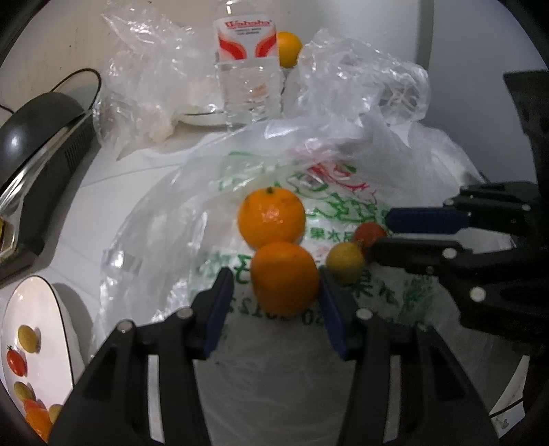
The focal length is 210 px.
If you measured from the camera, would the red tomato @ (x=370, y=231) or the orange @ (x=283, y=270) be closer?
the orange
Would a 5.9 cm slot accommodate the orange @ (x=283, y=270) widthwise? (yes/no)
yes
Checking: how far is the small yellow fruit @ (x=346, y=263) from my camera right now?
approximately 11.3 cm
